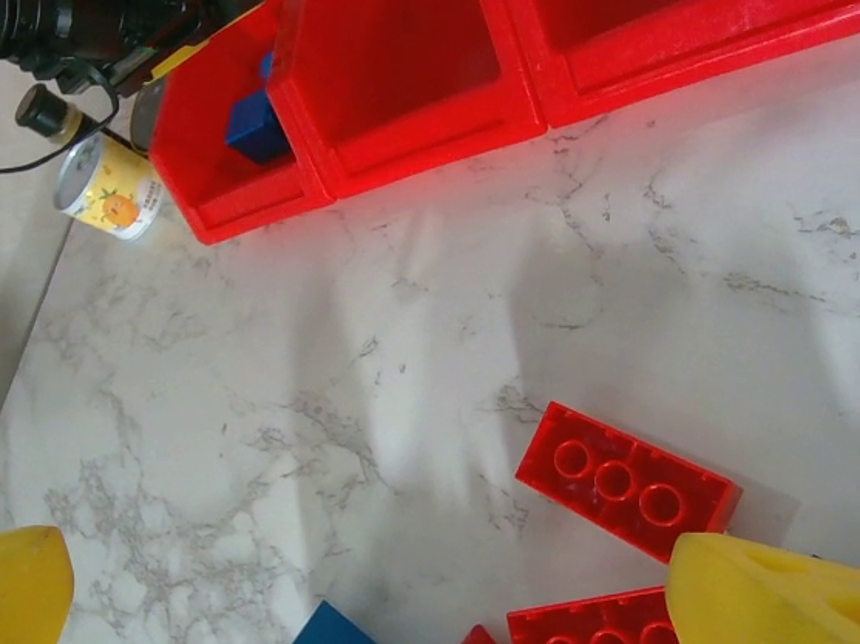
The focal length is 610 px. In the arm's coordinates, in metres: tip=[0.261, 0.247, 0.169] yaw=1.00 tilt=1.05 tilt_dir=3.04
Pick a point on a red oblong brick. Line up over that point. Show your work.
Red oblong brick: at (626, 482)
Where the gripper would land: (644, 593)
Gap right in the picture ≈ -0.001 m
Gap up in the picture ≈ 0.034 m
Picture right, in the arm's axes = (cos(yaw), sin(yaw)) = (cos(1.00), sin(1.00)) = (0.540, 0.841)
Picture up, in the arm's axes = (-sin(yaw), cos(yaw)) = (-0.841, 0.540)
Move = gap right * picture right + gap up * picture up = -0.001 * (0.540, 0.841) + 0.034 * (-0.841, 0.540) = (-0.029, 0.018) m
New position = tip + move = (0.261, 0.247) + (-0.029, 0.018) = (0.232, 0.265) m
Distance to move = sqrt((-0.029)^2 + 0.018^2) = 0.034 m
Lined up before moving (within 0.02 m)? 0.034 >= 0.02, so no
